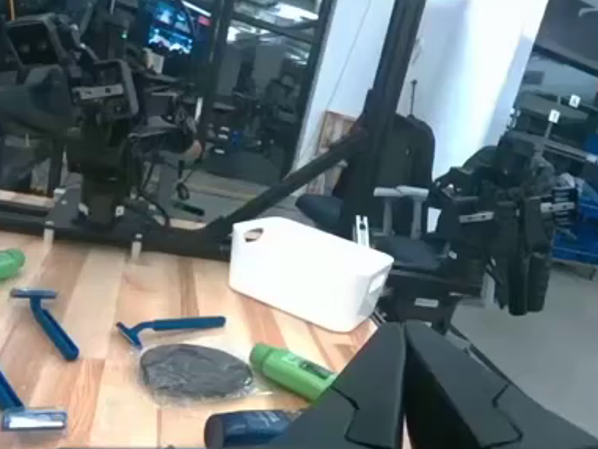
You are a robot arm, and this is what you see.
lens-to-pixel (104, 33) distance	611 mm
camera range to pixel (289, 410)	444 mm
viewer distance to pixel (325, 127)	4243 mm
